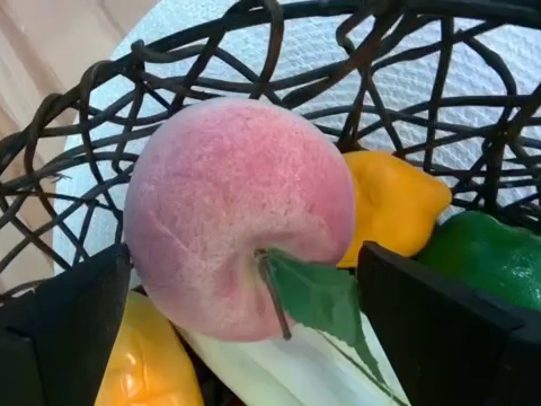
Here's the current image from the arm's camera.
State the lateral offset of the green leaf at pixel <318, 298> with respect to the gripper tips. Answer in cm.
right: 1.6 cm
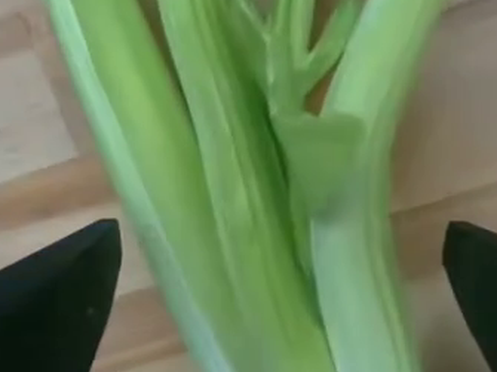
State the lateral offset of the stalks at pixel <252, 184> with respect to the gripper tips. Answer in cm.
left: 0.8 cm
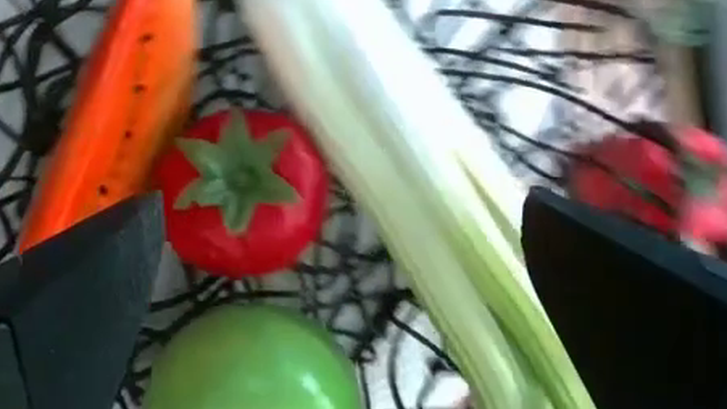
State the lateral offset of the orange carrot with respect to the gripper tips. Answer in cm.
left: 7.3 cm
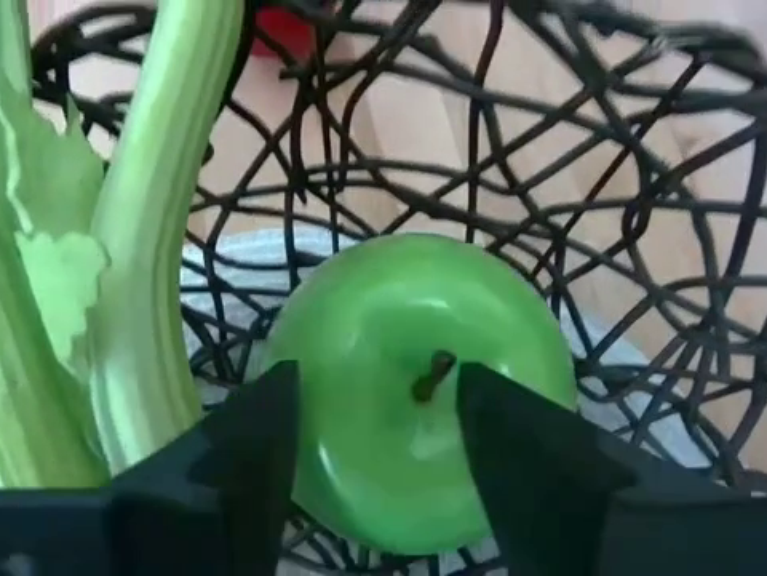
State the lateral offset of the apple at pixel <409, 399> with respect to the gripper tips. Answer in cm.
right: 0.7 cm
